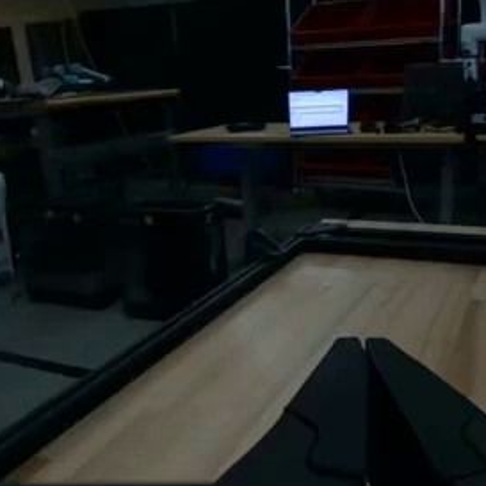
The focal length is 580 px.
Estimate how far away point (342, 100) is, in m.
2.911
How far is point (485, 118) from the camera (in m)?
0.568
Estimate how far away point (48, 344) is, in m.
2.487
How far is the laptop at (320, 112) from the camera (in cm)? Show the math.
Real size ≈ 29.9 cm
Endpoints: (289, 114), (347, 111)
Size in the image = √((347 − 289)² + (114 − 111)²) = 58 px
Distance = focal length × real size / size in the image = 580 × 29.9 / 58 = 299.0 cm
